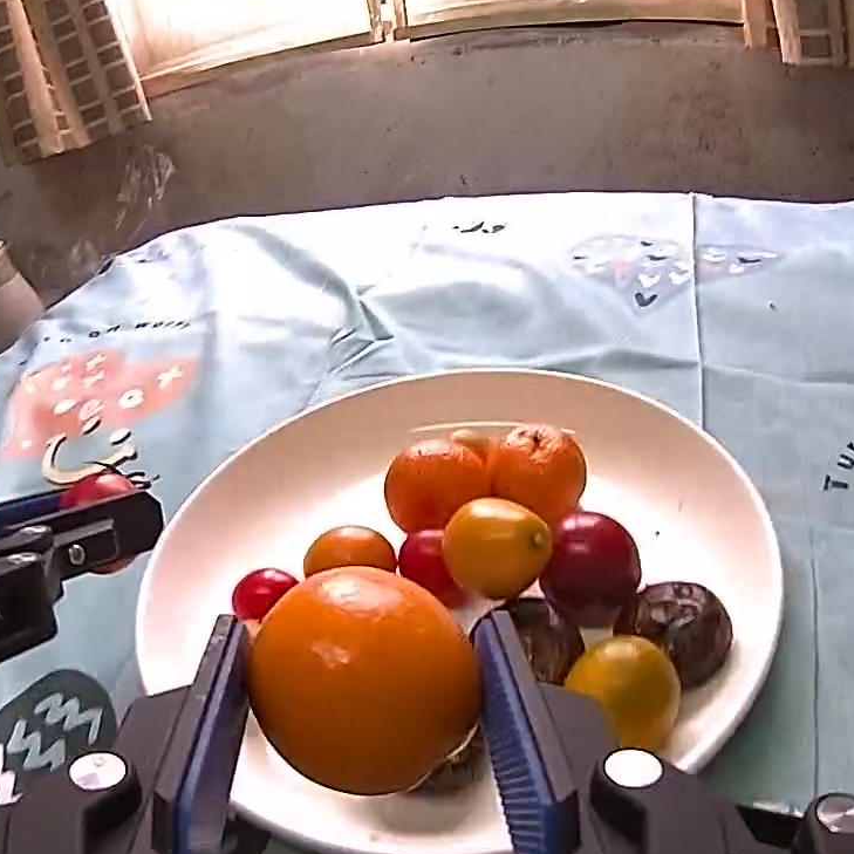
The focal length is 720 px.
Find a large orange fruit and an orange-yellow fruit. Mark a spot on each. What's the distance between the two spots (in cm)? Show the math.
Large orange fruit: pixel (362, 673), depth ≈ 10.7 cm
Orange-yellow fruit: pixel (498, 546), depth ≈ 24.6 cm
Difference across the image ≈ 4.6 cm
Depth difference = 24.6 - 10.7 = 13.9 cm
Straight-line distance = sqrt(difference across the image^2 + depth difference^2) = sqrt(4.6^2 + 13.9^2) = 14.6 cm
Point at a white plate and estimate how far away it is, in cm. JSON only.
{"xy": [694, 514], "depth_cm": 28.7}
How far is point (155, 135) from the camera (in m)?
1.238
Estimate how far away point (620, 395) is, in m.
0.336
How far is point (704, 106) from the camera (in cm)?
90.4
